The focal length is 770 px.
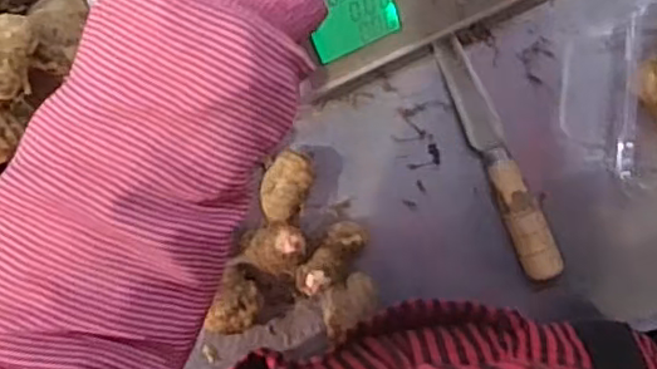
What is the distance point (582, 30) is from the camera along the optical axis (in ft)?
1.782

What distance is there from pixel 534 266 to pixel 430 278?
74 millimetres

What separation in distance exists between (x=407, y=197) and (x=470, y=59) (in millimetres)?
107

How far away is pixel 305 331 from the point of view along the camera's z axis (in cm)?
55.2

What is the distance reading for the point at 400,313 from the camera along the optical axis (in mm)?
485

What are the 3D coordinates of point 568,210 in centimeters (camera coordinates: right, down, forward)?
(17.1, 1.8, 54.9)

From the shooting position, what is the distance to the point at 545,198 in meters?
0.546

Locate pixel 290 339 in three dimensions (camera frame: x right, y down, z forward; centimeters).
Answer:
(-2.7, 11.0, 55.2)

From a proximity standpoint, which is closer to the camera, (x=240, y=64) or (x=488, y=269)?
(x=240, y=64)

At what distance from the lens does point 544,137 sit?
544 millimetres

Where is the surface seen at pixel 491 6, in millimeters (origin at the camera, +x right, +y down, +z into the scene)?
(109, -119, 516)

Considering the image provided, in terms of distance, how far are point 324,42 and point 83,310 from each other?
0.875ft

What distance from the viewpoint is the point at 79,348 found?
283 millimetres

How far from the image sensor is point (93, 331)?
0.285 meters

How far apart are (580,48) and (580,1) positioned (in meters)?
0.032

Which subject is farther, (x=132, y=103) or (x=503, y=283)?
(x=503, y=283)

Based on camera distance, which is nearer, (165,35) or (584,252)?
(165,35)

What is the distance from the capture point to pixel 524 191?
0.528 meters

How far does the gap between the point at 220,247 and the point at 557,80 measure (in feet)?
1.072

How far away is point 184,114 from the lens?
0.281 m

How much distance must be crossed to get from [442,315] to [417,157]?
120 millimetres
